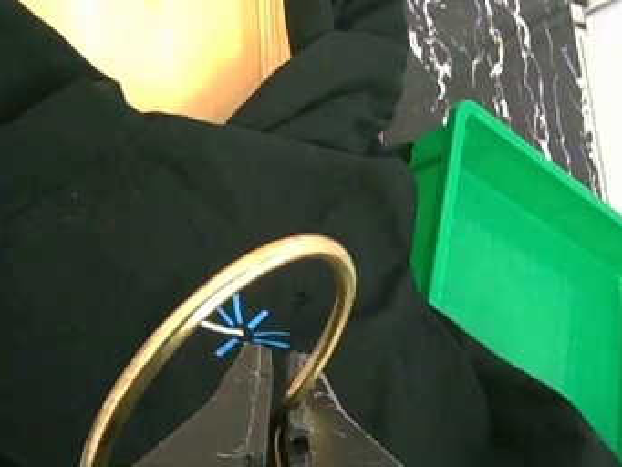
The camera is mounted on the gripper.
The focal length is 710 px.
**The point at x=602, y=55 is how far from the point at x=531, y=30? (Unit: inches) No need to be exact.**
7 inches

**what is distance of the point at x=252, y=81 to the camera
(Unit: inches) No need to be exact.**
20 inches

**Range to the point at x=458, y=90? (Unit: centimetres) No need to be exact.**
67 centimetres

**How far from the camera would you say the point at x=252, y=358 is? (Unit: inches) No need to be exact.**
5 inches

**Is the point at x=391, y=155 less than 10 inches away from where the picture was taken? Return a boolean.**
false

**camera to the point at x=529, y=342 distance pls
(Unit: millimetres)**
664 millimetres

